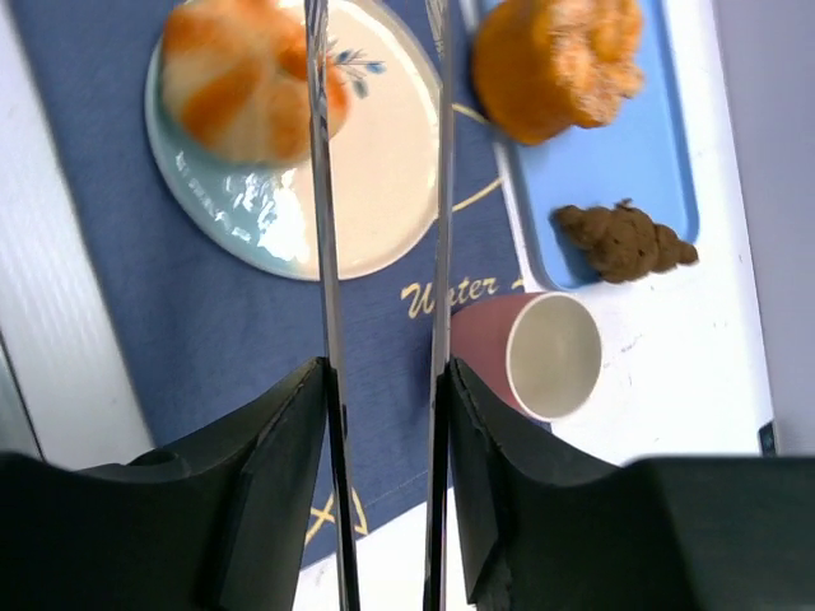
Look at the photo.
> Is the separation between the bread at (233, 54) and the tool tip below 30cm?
yes
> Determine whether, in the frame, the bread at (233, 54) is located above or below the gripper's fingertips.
above
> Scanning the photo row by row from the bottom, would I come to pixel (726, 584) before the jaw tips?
yes
